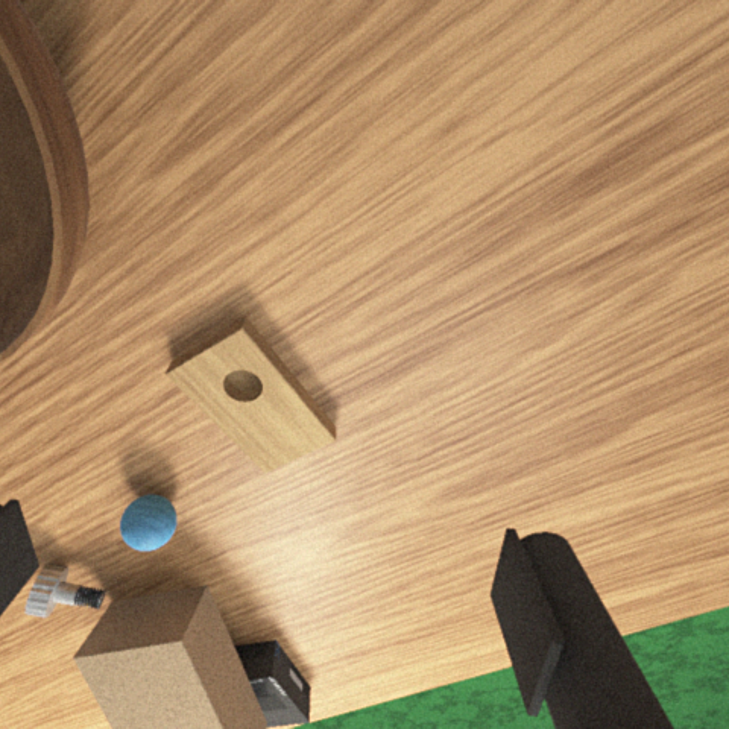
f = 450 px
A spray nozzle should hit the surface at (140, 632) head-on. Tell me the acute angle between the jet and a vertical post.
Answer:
73°.
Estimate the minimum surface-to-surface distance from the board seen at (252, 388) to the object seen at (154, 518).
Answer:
5.8 centimetres.
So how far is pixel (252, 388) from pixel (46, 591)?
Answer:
19.0 centimetres.
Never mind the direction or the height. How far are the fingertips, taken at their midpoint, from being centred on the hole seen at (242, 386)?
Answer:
3.2 centimetres.
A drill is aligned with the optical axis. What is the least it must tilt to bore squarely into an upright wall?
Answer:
57°.
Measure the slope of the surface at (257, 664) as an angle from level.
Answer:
90°.
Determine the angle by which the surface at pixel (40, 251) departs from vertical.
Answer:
49°.
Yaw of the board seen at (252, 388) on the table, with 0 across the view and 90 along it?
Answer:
60°.
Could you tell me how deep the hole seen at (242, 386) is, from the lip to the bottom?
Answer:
0.8 centimetres.
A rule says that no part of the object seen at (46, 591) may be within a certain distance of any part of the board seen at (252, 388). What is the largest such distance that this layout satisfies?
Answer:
15.0 centimetres.
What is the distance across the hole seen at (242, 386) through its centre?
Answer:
1.8 centimetres.
